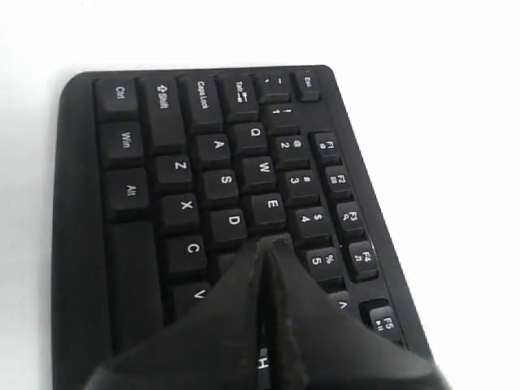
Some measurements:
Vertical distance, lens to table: 0.18 meters
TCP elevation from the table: 0.06 meters
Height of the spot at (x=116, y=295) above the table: 0.02 meters
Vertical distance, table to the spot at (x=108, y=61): 0.00 meters
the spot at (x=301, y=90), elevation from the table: 0.02 meters
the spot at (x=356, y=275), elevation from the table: 0.02 meters
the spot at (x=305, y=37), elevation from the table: 0.00 meters
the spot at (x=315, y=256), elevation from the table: 0.02 meters
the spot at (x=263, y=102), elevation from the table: 0.02 meters
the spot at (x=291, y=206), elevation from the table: 0.02 meters
